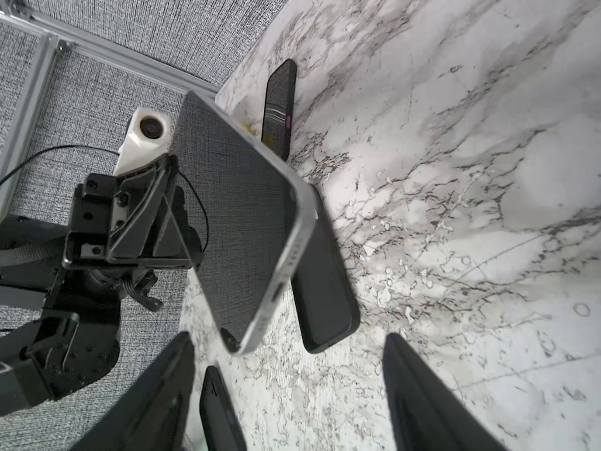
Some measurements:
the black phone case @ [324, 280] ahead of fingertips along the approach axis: 0.150 m
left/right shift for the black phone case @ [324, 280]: Right: 0.036 m
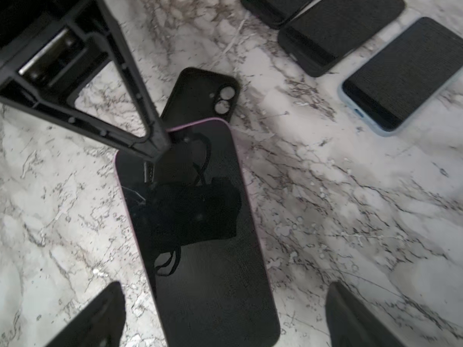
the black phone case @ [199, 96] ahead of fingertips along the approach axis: 0.228 m
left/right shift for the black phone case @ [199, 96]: Left: 0.027 m
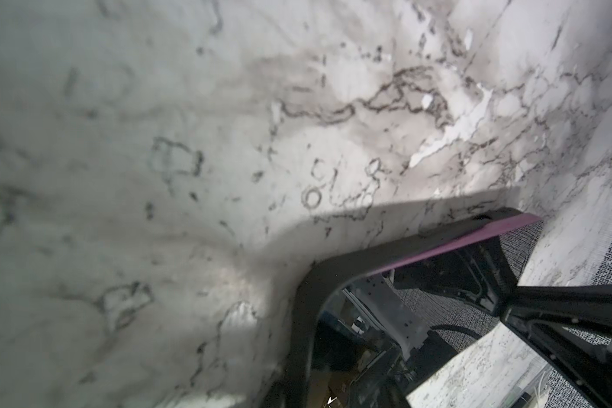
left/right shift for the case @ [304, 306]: Left: 0.006 m
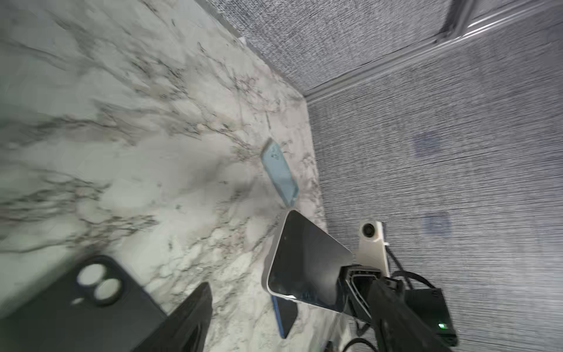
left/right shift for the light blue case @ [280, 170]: Left: 0.014 m
